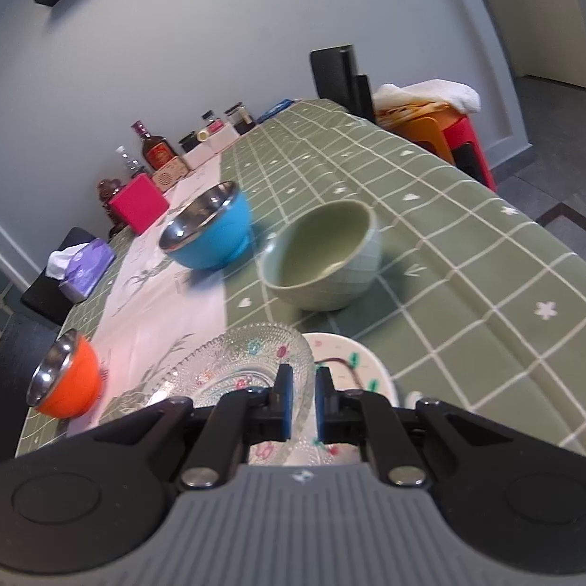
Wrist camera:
| green ceramic bowl (x, y) | <325, 257> |
| orange steel-lined bowl (x, y) | <68, 381> |
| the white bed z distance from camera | no white bed in view |
| true width of the blue steel-lined bowl | 114 millimetres |
